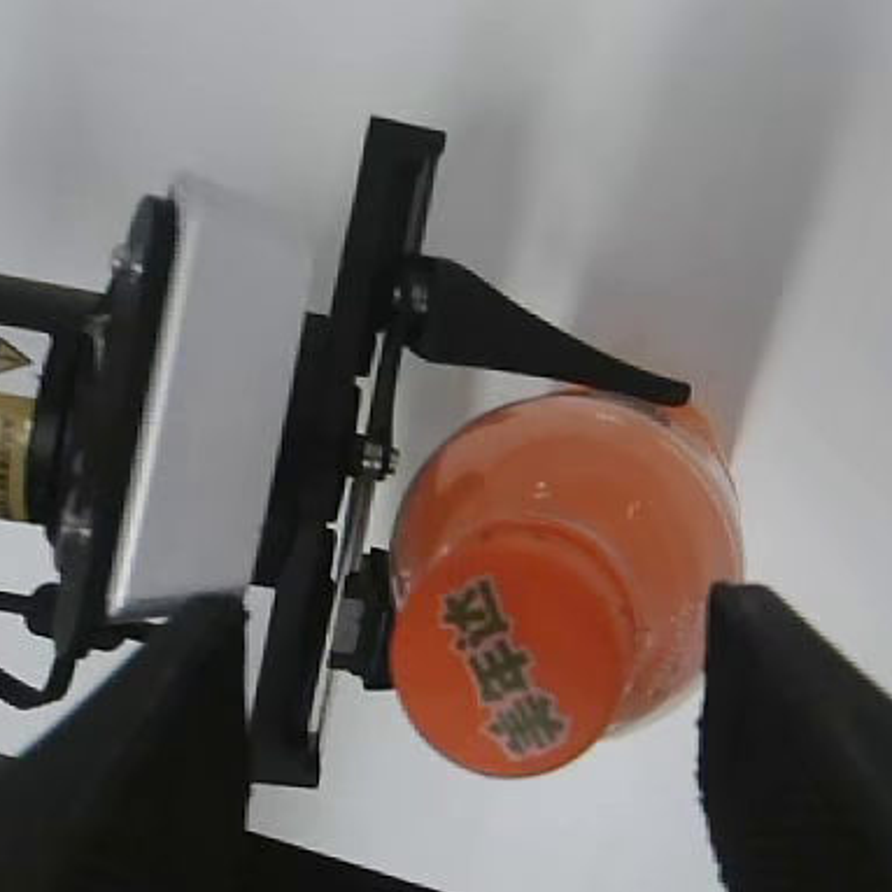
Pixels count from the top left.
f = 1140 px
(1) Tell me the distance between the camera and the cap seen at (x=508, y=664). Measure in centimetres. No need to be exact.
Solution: In this image, the depth of the cap seen at (x=508, y=664) is roughly 14 cm.
